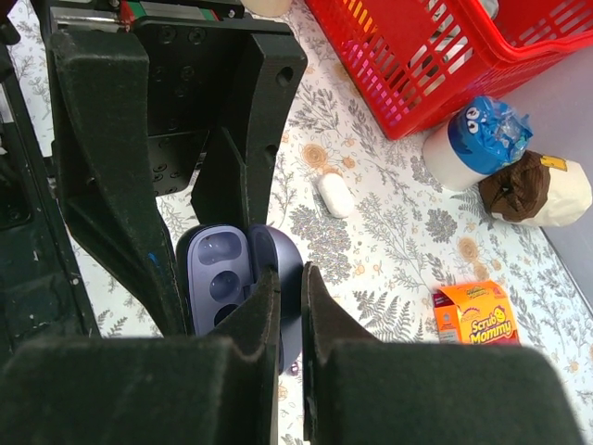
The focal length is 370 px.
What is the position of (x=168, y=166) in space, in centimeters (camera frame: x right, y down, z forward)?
(-5.9, -2.8, 16.7)

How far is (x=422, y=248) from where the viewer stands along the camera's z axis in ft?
1.815

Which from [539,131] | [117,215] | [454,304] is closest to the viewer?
[117,215]

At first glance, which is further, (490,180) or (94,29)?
(490,180)

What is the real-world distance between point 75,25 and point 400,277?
49.3cm

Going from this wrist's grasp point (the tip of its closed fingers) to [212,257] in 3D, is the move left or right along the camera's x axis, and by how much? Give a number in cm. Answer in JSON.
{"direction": "left", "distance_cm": 3.2}

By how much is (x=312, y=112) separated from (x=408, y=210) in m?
0.213

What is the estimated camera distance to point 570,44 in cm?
41.2

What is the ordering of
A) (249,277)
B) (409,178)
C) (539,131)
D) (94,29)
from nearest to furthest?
(94,29), (249,277), (409,178), (539,131)

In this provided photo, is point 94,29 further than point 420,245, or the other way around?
point 420,245

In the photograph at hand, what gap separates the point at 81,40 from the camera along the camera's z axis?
0.300 feet

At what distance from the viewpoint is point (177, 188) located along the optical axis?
7.39 inches

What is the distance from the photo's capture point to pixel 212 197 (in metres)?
0.173

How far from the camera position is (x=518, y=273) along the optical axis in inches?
23.64

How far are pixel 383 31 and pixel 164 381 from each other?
0.574m

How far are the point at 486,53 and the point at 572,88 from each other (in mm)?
315

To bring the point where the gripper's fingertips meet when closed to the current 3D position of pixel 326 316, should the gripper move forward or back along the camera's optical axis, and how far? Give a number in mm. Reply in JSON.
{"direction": "back", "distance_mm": 57}

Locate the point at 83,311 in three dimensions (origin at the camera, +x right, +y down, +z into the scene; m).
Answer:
(-0.228, 0.091, 0.387)

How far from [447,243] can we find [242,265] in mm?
494

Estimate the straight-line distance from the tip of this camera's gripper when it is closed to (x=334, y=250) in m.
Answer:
0.359

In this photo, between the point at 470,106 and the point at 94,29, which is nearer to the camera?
the point at 94,29

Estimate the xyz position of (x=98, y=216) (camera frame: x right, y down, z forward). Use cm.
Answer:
(-8.0, -0.4, 14.6)

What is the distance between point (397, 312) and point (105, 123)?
1.542 ft

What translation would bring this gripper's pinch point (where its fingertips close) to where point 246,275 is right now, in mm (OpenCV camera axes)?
(-20, 1, 3)

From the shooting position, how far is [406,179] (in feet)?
1.923

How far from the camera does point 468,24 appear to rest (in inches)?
15.20

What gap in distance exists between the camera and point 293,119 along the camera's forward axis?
1.809 ft
